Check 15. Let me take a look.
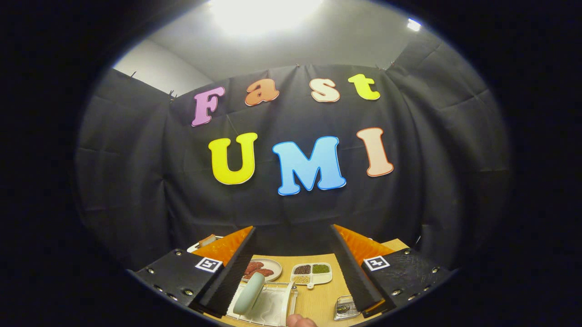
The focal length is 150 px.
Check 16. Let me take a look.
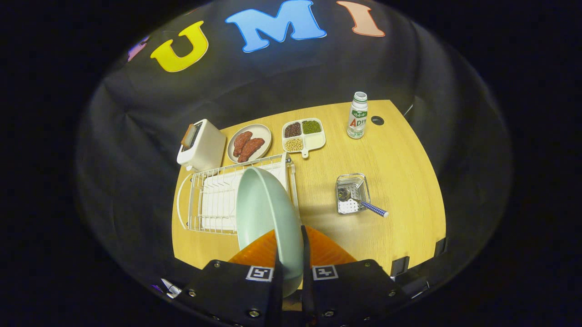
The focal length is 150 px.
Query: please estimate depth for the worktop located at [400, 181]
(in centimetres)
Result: 38.6 cm
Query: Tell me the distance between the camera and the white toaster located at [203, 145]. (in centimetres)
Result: 47.8 cm
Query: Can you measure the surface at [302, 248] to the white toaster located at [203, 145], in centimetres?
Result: 54.7 cm
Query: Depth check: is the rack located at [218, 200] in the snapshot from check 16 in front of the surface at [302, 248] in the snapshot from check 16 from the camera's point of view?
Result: no
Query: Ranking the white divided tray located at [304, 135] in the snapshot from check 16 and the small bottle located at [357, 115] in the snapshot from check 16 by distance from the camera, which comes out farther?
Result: the white divided tray
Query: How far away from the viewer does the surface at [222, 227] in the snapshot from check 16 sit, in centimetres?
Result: 44.6 cm
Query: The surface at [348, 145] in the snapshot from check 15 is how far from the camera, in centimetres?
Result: 73.7 cm
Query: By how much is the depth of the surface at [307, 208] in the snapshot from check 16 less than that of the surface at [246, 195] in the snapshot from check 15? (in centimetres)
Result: 31.7 cm
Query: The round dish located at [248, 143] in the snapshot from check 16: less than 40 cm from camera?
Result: no
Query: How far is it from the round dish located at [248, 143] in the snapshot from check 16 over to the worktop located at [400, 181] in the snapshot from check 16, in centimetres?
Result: 57.6 cm
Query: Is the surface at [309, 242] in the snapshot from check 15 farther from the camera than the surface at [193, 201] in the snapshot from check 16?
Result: yes
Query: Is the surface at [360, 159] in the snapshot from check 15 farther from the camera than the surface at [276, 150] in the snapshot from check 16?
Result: yes
